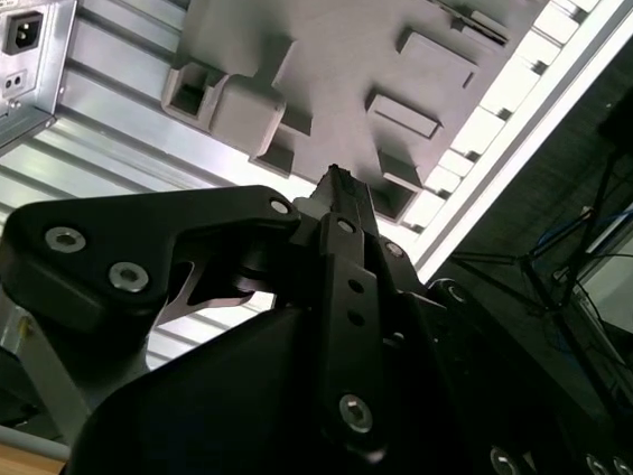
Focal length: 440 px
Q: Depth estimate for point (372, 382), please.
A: around 7.2cm
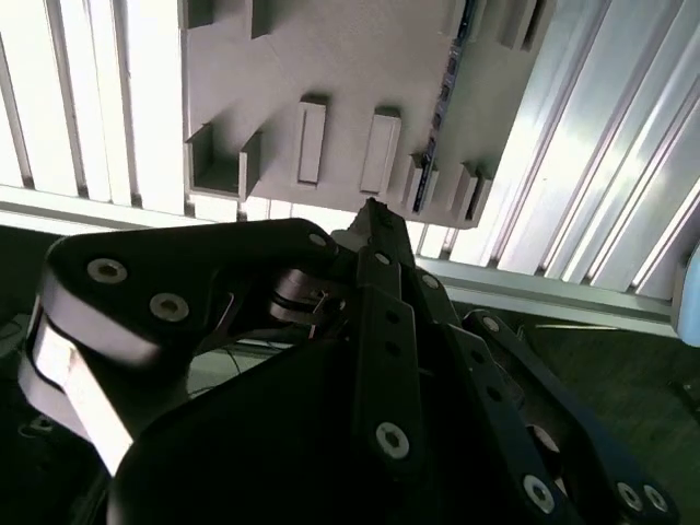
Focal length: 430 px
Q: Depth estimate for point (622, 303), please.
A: around 35.6cm
